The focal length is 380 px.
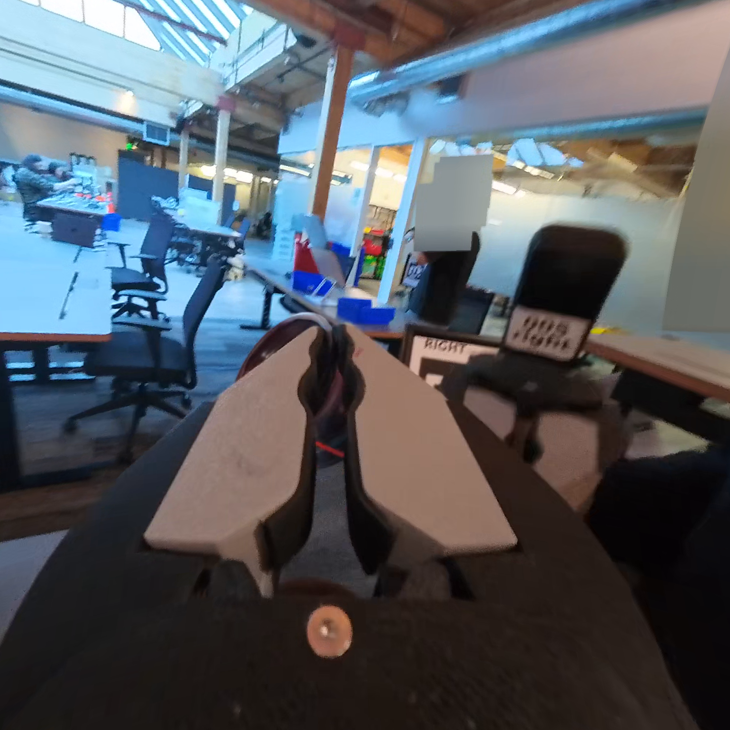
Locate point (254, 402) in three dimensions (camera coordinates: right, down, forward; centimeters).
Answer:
(-2.8, 0.9, 9.2)

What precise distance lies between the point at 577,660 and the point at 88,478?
6.892 feet

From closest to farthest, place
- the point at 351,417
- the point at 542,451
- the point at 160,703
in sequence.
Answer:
the point at 160,703, the point at 351,417, the point at 542,451

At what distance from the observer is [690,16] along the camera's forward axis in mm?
2687

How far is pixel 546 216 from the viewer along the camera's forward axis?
359.7cm

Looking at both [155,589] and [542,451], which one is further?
[542,451]

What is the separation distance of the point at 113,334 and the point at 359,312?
1382mm

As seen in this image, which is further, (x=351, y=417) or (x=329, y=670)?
(x=351, y=417)

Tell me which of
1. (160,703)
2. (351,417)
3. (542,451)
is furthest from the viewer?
(542,451)

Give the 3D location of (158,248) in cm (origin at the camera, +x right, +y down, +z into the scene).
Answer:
(-185.7, -104.0, 324.9)

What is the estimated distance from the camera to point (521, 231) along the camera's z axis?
3.77m

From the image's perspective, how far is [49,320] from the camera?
1.36 metres

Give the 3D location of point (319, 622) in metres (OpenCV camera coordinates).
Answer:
(-0.007, 0.035, 0.051)

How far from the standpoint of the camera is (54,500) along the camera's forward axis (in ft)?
4.86

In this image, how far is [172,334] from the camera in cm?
343.6

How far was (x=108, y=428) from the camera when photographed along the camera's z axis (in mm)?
1991

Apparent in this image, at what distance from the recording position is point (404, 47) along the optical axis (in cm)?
403.6

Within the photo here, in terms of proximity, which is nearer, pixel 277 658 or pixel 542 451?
pixel 277 658

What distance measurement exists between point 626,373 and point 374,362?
3.754 feet

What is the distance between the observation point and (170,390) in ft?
7.93

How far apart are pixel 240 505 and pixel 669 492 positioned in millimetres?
409

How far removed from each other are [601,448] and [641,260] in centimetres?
351.7

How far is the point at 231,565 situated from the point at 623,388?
3.939 feet
